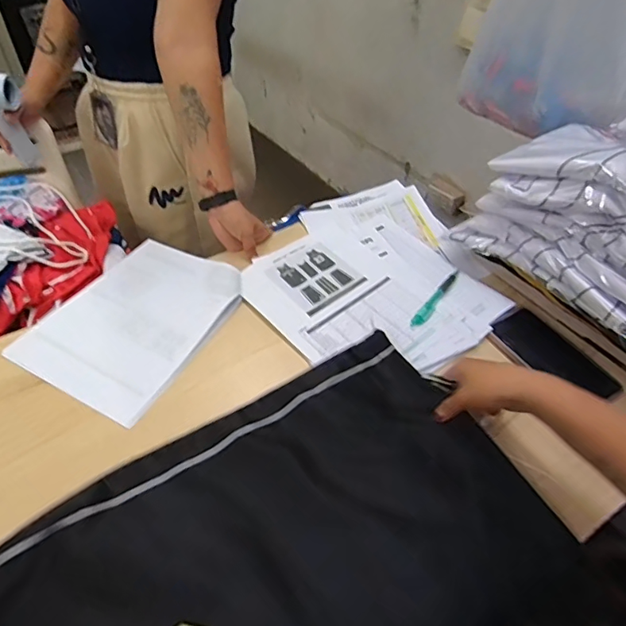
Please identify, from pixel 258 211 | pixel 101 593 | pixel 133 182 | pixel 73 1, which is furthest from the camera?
pixel 258 211

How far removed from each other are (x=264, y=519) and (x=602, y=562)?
1.090 feet

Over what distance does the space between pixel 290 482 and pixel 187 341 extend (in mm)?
245

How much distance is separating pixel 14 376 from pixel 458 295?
0.607 meters

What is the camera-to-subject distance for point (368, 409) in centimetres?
58.4

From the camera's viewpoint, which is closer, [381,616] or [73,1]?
[381,616]

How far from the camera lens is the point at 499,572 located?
0.480 meters

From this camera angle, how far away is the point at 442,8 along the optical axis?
1.355 meters

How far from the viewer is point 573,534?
505 millimetres

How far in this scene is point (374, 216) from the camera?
0.851 metres

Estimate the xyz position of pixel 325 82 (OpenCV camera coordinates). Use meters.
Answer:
(0.051, -0.963, 2.059)

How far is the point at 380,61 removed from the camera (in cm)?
169.3

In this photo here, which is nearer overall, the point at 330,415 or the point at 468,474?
the point at 468,474

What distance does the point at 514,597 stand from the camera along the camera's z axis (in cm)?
47.4

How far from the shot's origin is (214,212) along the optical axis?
0.746m

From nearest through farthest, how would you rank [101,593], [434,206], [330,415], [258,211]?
[101,593] < [330,415] < [434,206] < [258,211]

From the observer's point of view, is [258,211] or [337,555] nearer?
[337,555]

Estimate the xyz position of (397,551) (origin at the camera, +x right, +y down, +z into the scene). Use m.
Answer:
(0.084, 0.236, 0.488)

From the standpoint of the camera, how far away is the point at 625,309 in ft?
1.850

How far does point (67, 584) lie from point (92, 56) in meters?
0.788

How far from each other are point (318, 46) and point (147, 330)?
1754 mm

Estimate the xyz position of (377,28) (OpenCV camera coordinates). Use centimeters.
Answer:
(21.8, -95.5, 165.8)

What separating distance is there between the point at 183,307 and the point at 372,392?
11.59 inches
